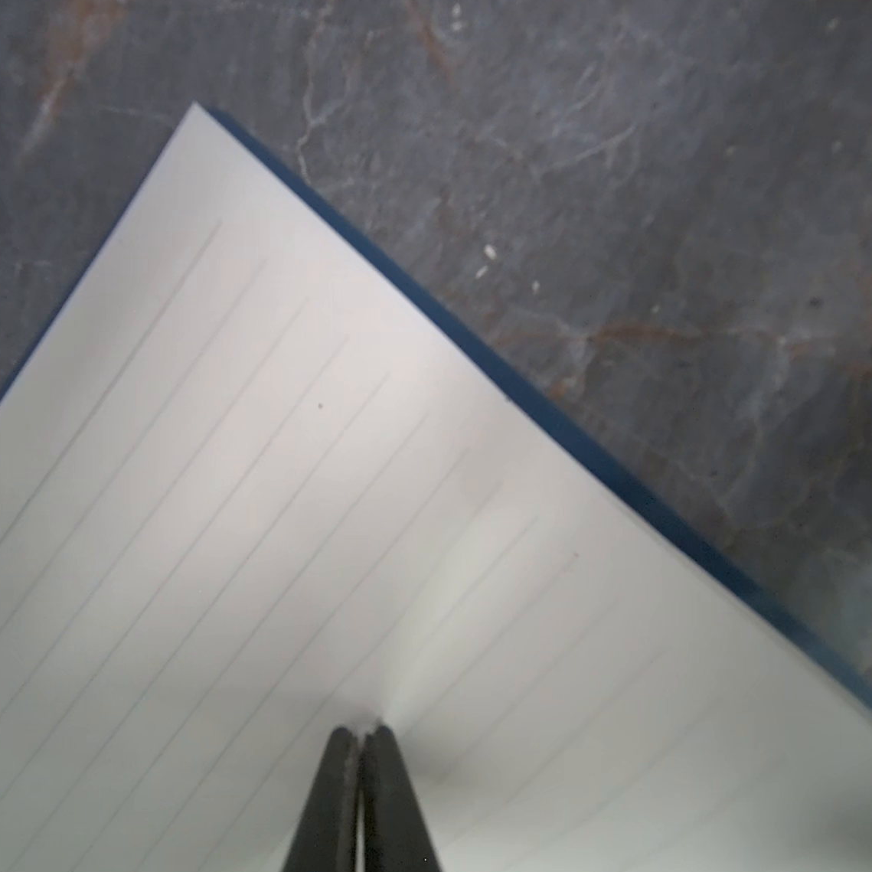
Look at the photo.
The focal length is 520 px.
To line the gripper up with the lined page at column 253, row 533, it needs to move 2.0 centimeters to the left.
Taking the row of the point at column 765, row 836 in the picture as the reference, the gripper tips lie above it.
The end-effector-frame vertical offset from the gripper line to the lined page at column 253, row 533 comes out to 3.4 centimeters up.
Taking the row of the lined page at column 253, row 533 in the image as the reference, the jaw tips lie below it.
